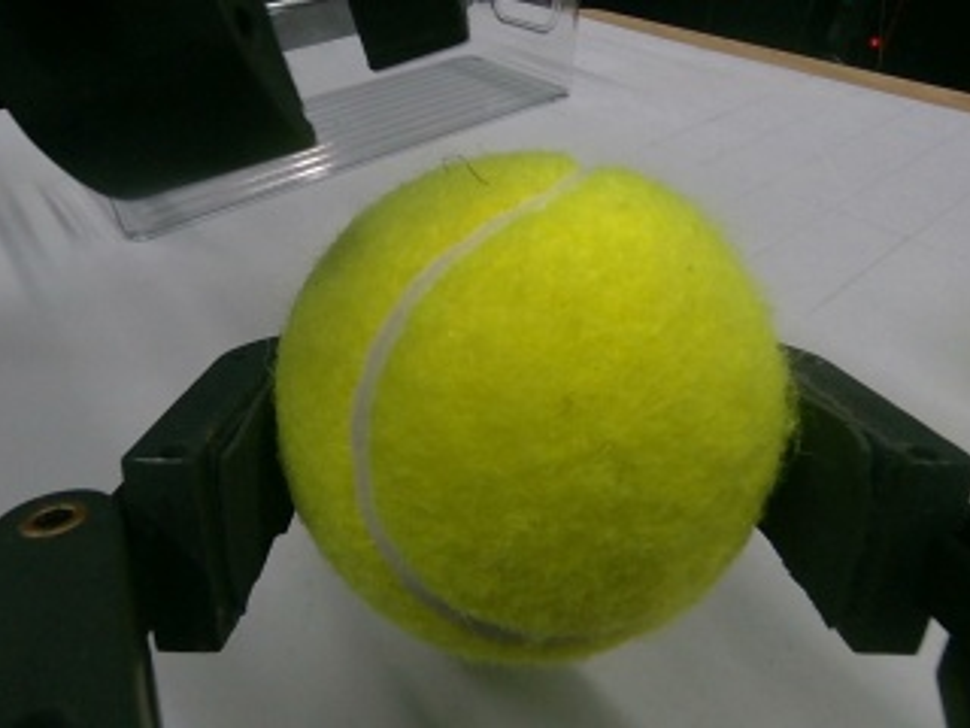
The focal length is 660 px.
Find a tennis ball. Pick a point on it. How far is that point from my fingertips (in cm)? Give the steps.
Where the fingertips would meet: pixel (511, 402), depth ≈ 11.2 cm
Tennis ball: pixel (535, 386), depth ≈ 5.2 cm
Forward = object depth - fingertip depth = 5.2 - 11.2 = -6.0 cm
Right of the fingertips ≈ -0.3 cm
Down from the fingertips ≈ -0.5 cm
Total distance = sqrt(forward^2 + right^2 + down^2) = sqrt((-6.0)^2 + (-0.3)^2 + (-0.5)^2) = 6.0 cm
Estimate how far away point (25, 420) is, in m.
0.182
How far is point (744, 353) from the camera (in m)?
0.057
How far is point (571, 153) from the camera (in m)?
0.308
